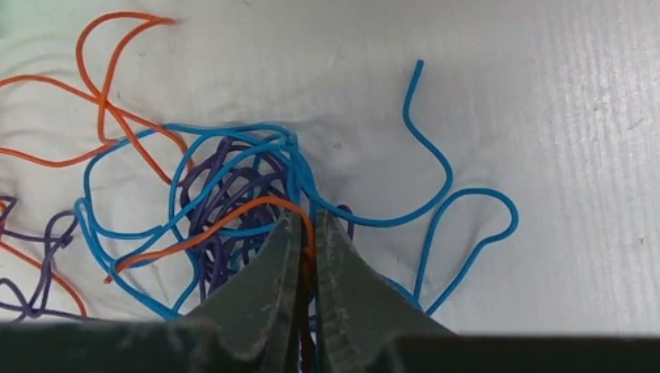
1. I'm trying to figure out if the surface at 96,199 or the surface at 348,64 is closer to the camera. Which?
surface at 348,64
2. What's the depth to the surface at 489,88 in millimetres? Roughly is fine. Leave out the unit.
165
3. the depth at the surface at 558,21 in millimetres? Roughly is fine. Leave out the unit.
156
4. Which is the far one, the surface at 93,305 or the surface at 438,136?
surface at 93,305
